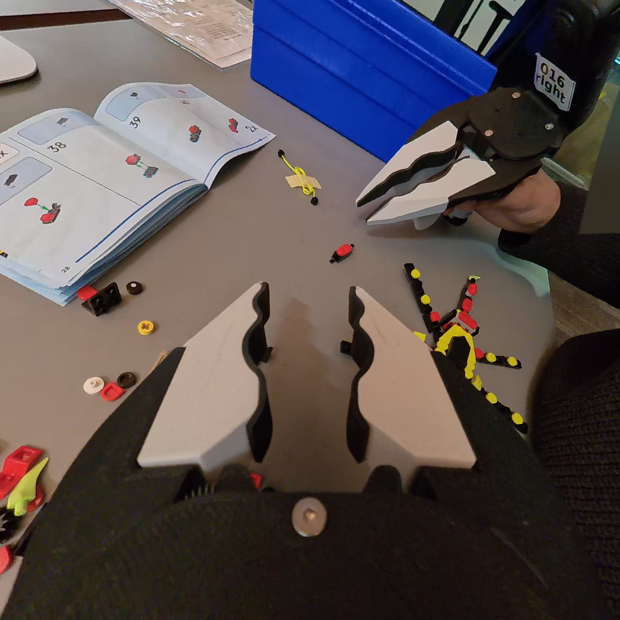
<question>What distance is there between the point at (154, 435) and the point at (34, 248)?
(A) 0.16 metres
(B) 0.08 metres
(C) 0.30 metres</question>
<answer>A</answer>
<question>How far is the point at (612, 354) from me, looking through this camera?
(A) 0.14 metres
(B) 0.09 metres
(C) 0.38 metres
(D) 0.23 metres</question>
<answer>D</answer>
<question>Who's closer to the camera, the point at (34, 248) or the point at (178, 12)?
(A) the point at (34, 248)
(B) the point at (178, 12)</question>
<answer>A</answer>
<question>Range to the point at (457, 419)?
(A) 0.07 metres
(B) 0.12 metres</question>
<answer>A</answer>
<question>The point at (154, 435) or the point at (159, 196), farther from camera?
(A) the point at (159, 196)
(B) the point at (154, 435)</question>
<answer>A</answer>
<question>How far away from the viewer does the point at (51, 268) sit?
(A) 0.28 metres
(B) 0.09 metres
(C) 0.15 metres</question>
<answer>C</answer>
